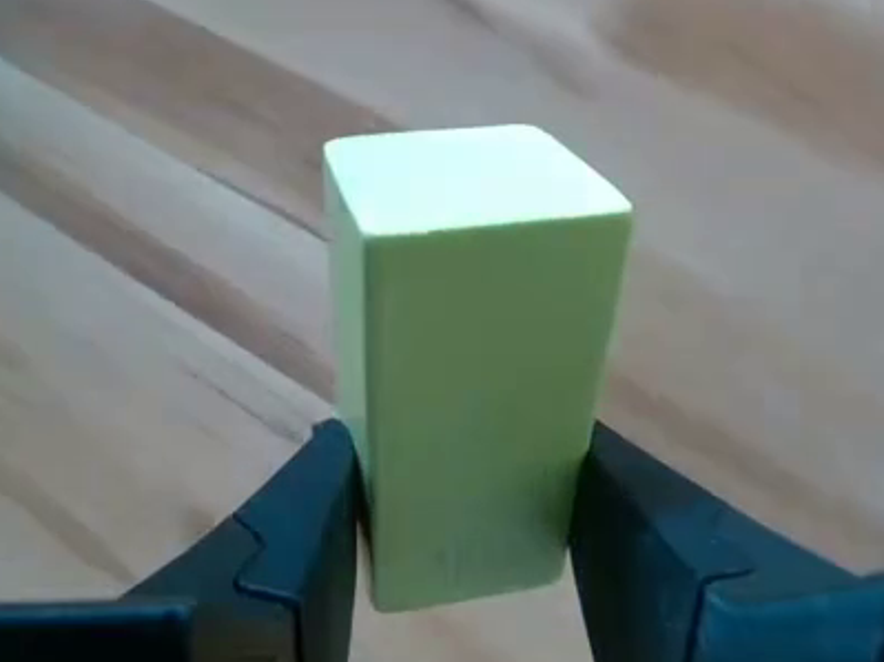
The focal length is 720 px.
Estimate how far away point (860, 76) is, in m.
0.19
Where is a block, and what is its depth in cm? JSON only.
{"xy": [479, 220], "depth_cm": 7.3}
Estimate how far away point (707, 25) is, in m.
0.20
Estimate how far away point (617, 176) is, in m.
0.21
